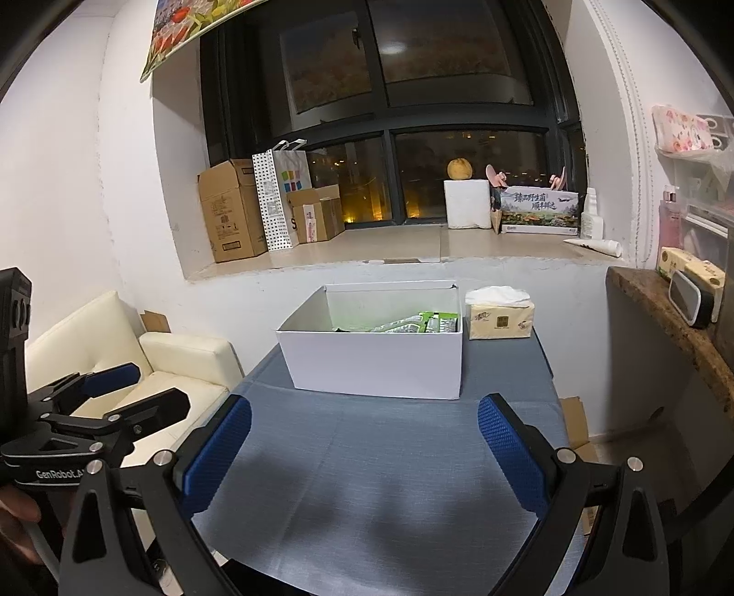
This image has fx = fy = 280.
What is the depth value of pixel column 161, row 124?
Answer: Looks like 67.8 cm.
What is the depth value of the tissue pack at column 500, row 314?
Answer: Looks like 50.2 cm.
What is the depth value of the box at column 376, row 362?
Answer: Looks like 40.8 cm.
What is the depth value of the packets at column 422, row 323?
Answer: Looks like 53.6 cm.
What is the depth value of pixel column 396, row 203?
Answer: Looks like 113.2 cm.
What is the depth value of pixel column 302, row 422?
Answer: Looks like 41.1 cm.
